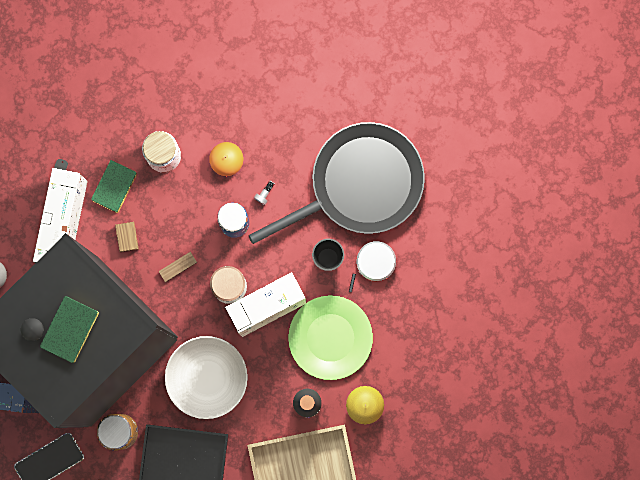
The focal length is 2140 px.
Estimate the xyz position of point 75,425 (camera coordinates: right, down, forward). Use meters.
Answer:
(-0.487, 0.370, 4.266)

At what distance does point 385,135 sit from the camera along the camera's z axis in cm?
461.6

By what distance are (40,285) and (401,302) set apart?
35.89 inches

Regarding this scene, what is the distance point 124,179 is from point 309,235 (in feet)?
1.363

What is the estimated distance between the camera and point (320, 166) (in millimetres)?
4602

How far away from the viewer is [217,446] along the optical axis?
4.576 meters

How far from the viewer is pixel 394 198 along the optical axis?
4.620 m

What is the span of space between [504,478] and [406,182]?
0.669 meters

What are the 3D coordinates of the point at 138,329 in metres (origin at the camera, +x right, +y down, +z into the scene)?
(-0.341, 0.168, 4.017)

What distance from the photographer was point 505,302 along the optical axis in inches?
181.30

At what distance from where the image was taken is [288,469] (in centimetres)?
457.2

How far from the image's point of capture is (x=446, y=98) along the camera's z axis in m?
4.642

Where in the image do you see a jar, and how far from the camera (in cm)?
(117, 432), 443.6 cm

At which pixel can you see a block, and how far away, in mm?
[127, 237], 4590 mm

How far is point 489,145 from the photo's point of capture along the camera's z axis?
15.201 ft

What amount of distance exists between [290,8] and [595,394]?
1.063 m
